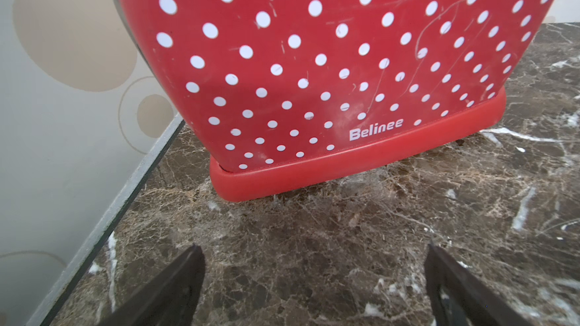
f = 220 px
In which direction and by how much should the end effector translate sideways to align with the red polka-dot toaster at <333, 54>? Looks like 1.0cm to the right.
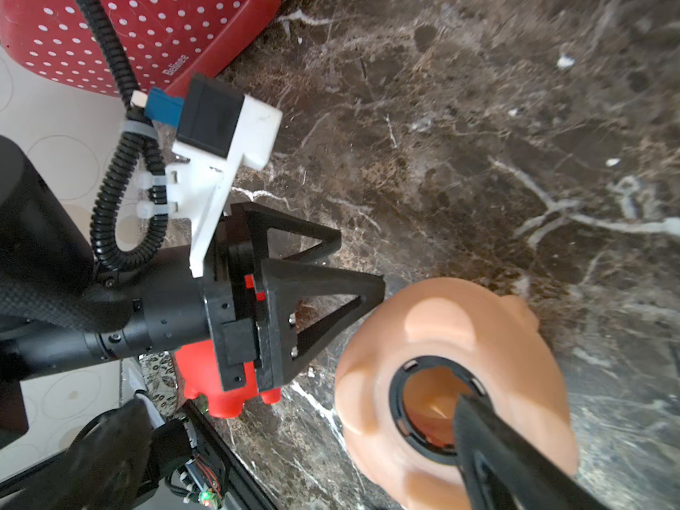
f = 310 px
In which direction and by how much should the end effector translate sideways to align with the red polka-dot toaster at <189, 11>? Looks like 10.1cm to the left.
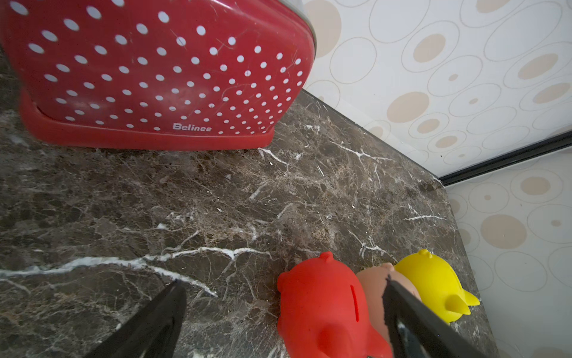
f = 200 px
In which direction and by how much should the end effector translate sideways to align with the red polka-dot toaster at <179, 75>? Looks like 8.9cm to the left.
